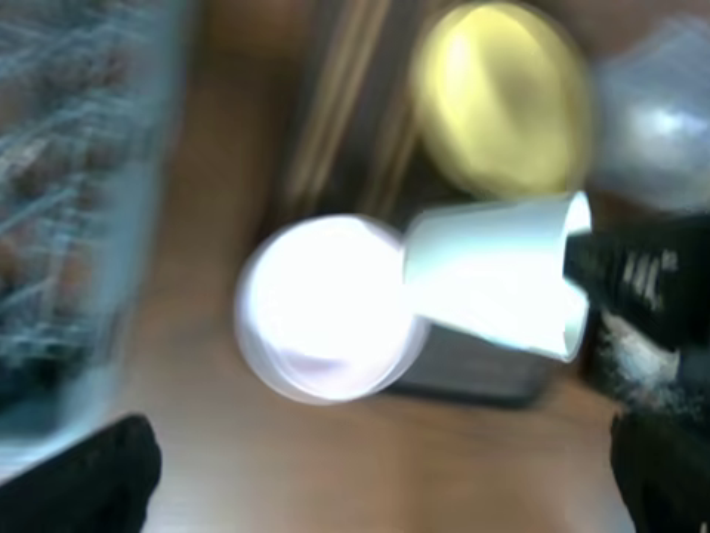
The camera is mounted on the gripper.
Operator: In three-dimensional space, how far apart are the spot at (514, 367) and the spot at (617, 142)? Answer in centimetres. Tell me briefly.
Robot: That's roughly 24.9 cm.
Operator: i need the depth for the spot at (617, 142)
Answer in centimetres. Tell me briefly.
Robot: The depth is 46.7 cm.
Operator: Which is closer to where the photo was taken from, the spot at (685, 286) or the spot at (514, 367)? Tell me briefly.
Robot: Looks like the spot at (685, 286).
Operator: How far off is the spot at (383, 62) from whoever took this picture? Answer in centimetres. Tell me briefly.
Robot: Its depth is about 39.2 cm.
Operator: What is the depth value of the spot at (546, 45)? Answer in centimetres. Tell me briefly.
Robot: Roughly 44.9 cm from the viewpoint.
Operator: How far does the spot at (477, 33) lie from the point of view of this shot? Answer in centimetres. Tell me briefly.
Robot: I'd estimate 42.4 cm.
